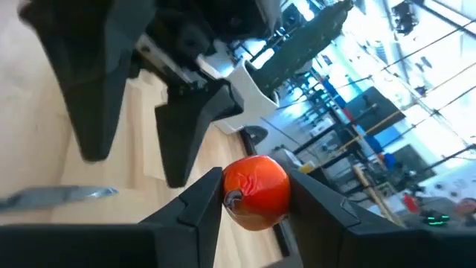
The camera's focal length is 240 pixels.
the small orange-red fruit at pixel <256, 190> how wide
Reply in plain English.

I'd put it at 26 mm.

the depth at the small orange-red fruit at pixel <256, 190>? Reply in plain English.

Its depth is about 87 mm.

